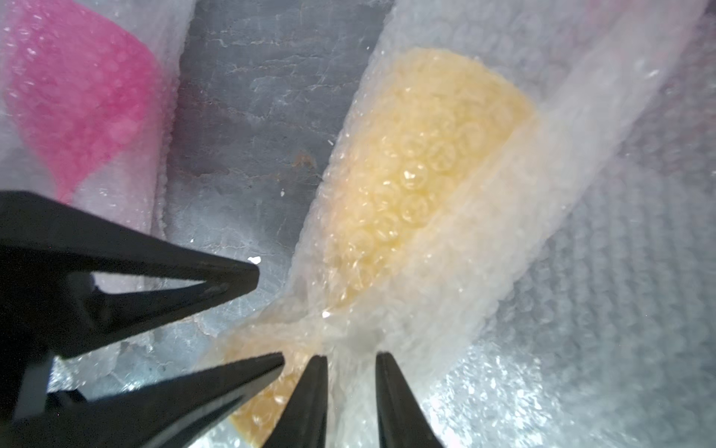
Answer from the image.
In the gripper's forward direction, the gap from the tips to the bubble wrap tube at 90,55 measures 140 millimetres.
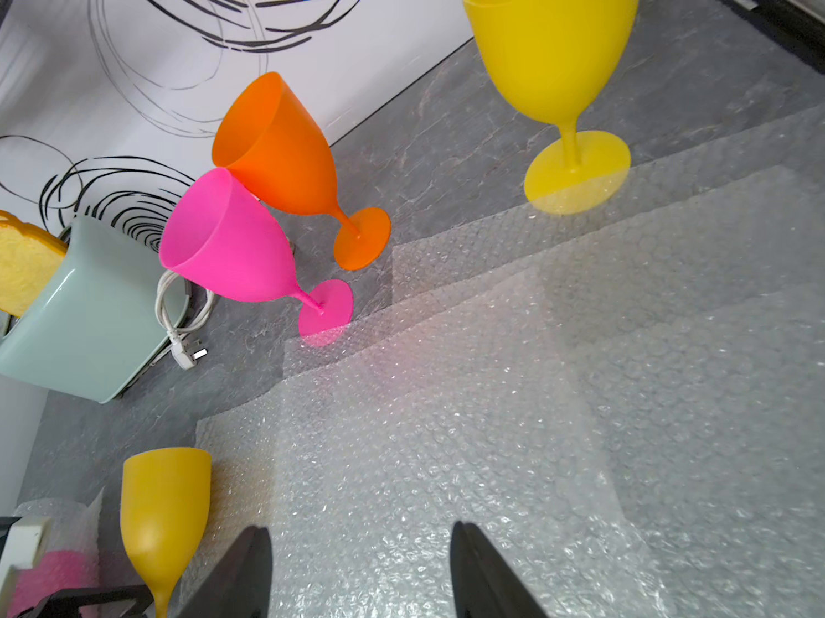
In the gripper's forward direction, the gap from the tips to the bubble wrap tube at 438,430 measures 162 millimetres.
